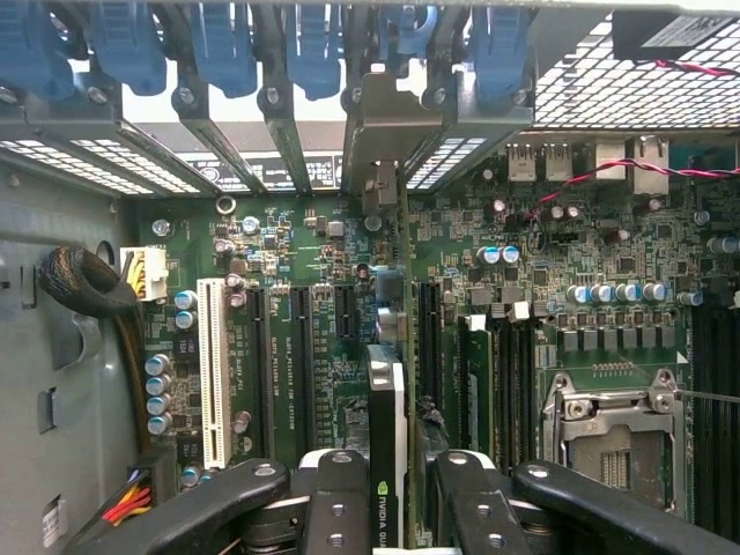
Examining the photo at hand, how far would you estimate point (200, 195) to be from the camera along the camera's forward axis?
20.8 cm

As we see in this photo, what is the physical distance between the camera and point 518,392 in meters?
0.225

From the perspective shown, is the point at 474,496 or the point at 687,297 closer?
the point at 474,496

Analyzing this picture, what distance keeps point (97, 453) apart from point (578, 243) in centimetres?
23.8

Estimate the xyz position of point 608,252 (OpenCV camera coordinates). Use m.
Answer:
(0.122, -0.015, 0.230)

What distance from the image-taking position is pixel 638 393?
230mm

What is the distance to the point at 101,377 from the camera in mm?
190

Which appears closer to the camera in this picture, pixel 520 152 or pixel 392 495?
pixel 392 495

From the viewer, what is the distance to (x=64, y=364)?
0.164m

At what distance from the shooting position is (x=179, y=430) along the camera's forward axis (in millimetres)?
214

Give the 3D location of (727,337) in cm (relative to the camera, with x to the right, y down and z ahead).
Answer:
(18.5, 2.8, 23.2)

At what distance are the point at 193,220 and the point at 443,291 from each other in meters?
0.125

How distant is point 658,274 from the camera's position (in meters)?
0.232

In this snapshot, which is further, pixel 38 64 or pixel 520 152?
pixel 520 152

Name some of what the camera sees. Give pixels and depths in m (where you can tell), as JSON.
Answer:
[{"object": "green motherboard", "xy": [313, 243], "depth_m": 0.219}, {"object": "gpu", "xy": [387, 439]}, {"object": "CPU socket", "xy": [613, 434], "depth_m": 0.230}]

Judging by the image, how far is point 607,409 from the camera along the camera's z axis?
227mm

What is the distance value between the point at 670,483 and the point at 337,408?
0.178 metres

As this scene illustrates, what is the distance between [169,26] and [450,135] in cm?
7.3
